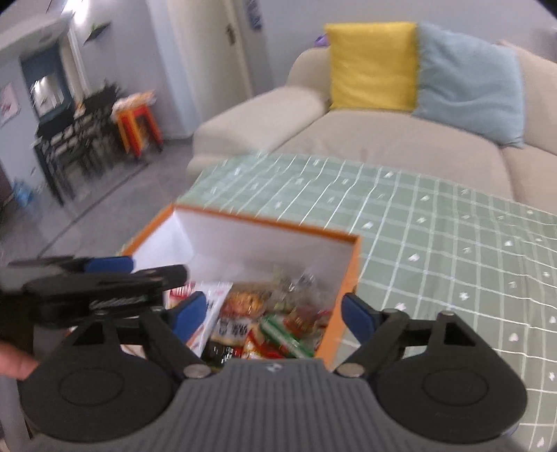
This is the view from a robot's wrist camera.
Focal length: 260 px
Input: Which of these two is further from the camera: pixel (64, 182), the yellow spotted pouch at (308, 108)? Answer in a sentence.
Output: I'd need a view that shows the yellow spotted pouch, and this one doesn't.
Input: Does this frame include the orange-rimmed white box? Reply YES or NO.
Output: YES
